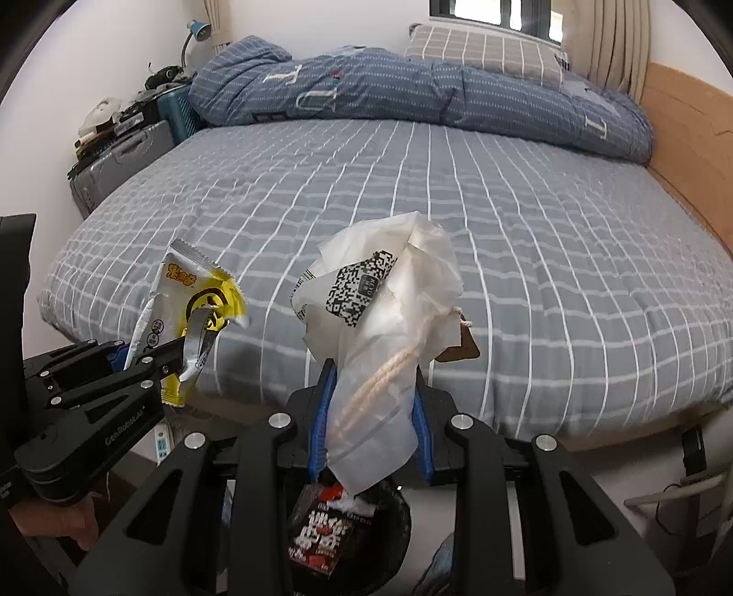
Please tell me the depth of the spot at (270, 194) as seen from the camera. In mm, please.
402 mm from the camera.
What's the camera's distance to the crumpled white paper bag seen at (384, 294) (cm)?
About 9.7 cm.
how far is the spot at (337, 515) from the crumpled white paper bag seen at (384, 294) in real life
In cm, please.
The distance is about 50.6 cm.
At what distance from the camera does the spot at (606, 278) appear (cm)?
Looks like 27.8 cm.
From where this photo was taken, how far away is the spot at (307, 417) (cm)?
7.7 cm from the camera.
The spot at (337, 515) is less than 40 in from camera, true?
Yes
